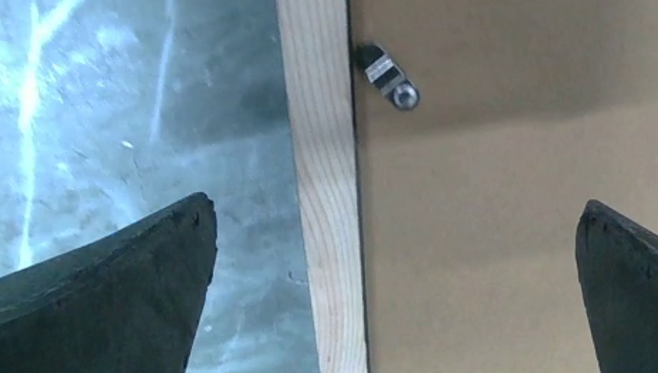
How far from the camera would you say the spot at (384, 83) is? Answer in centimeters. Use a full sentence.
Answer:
The camera sees the spot at (384, 83) at a depth of 16.3 cm.
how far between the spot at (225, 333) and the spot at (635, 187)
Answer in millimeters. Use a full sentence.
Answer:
From the spot at (225, 333) to the spot at (635, 187) it is 146 mm.
